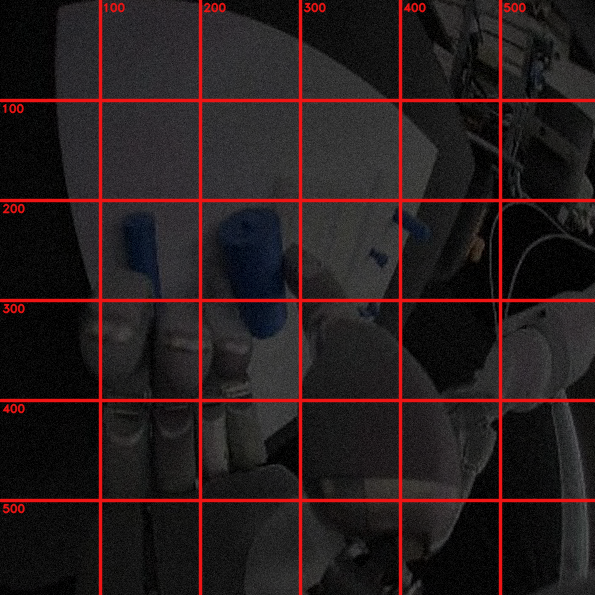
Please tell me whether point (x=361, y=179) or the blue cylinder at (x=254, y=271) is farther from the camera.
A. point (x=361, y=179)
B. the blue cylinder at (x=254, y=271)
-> A.
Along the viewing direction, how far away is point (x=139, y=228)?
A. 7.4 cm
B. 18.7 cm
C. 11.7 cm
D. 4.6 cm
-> A.
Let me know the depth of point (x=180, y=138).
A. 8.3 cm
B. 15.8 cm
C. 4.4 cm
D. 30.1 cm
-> A.
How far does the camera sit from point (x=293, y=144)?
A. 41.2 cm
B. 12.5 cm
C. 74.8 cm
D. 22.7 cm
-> B.
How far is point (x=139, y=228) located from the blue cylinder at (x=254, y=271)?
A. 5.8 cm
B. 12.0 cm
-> A.
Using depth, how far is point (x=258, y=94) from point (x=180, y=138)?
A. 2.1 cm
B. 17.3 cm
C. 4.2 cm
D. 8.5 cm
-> C.
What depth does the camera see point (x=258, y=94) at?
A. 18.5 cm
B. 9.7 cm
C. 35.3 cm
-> B.
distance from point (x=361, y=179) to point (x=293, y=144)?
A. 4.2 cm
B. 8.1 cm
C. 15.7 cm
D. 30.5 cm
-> B.
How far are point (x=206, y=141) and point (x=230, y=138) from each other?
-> 1.2 cm.
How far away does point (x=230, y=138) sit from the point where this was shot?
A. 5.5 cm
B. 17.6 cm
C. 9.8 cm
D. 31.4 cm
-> C.
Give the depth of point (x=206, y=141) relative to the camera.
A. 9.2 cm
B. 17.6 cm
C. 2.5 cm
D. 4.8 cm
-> A.
